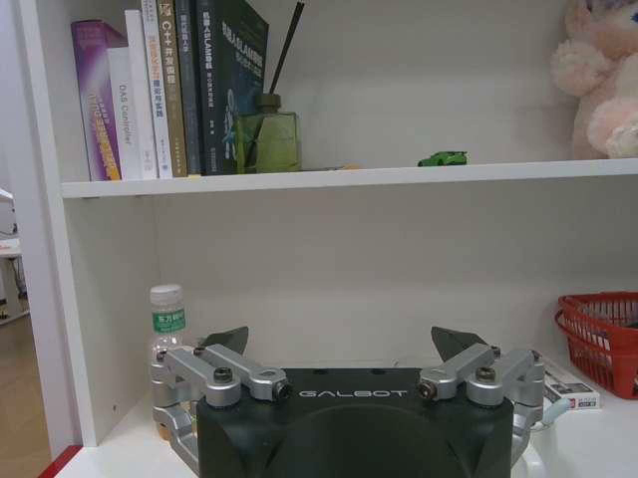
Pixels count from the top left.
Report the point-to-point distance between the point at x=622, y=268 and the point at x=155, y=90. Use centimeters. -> 82.3 cm
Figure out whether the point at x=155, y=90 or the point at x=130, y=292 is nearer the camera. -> the point at x=155, y=90
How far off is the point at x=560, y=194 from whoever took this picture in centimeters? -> 69.0 cm
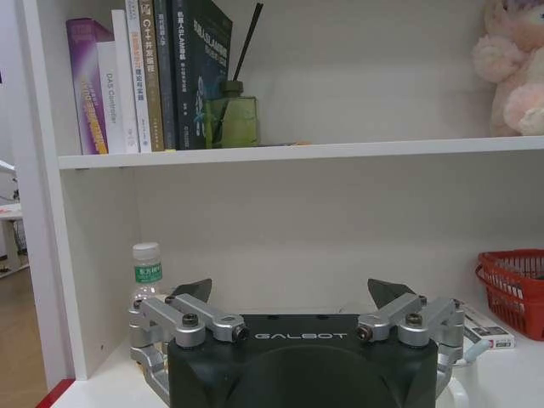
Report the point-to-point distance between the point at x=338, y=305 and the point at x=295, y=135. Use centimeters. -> 38.1 cm
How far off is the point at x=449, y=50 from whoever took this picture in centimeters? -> 66.0 cm
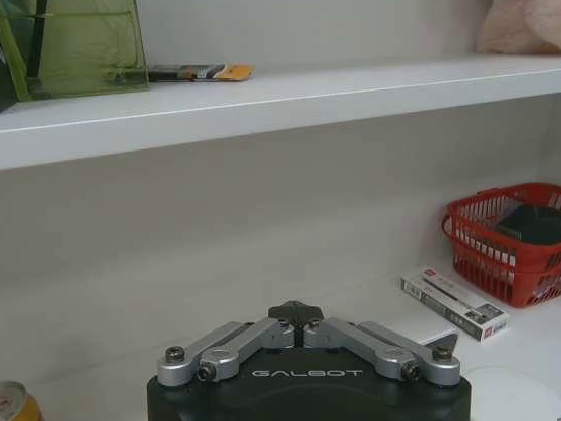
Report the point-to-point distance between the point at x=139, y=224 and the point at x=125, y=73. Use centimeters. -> 21.7 cm
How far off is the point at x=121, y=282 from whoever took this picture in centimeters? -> 48.5 cm
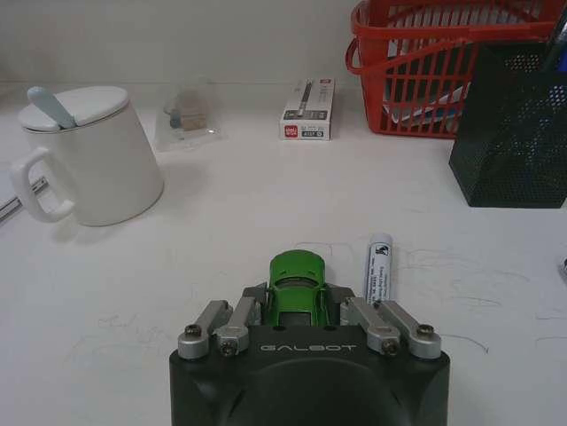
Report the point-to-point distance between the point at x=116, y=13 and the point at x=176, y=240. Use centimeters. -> 46.5 cm
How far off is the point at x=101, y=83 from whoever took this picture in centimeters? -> 63.5 cm
